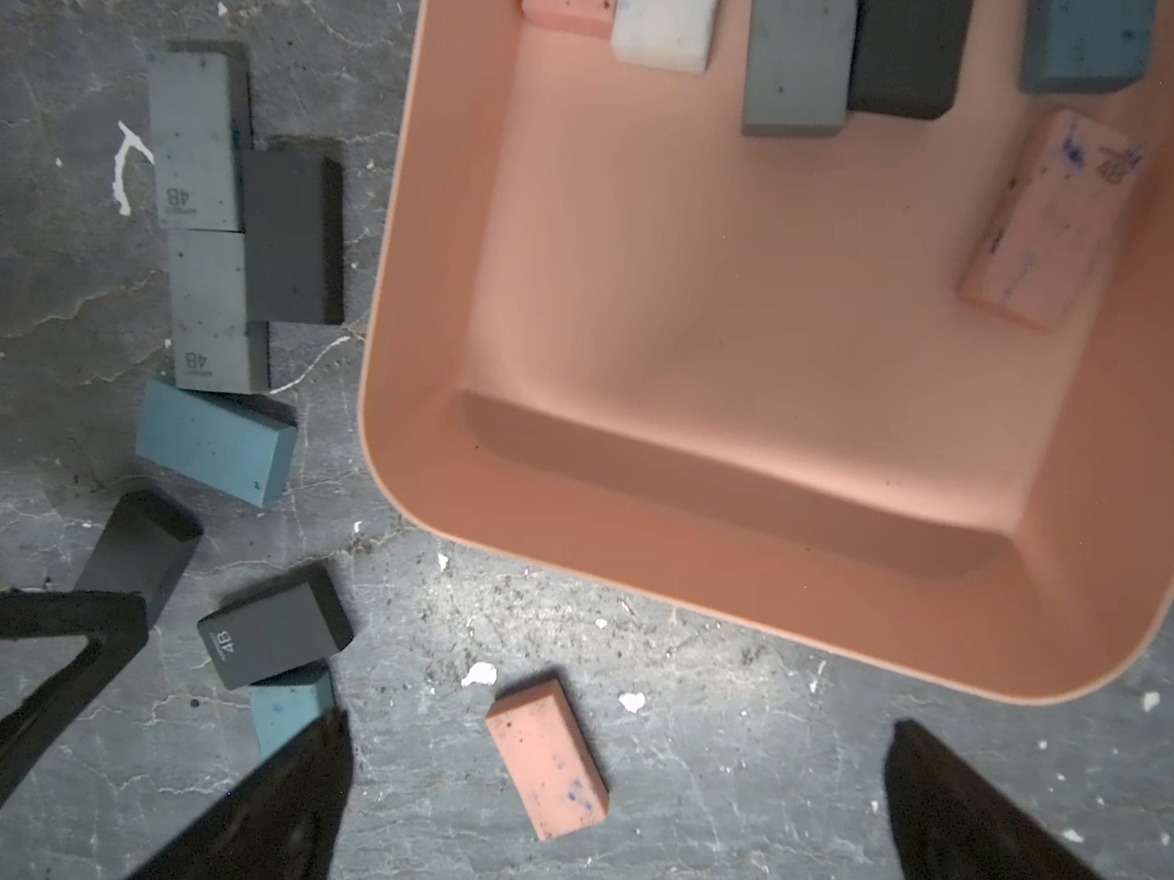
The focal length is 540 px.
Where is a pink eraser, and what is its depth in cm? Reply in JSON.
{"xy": [549, 768], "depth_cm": 17.8}
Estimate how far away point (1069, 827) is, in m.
0.177
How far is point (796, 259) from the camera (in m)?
0.154
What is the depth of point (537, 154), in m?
0.155
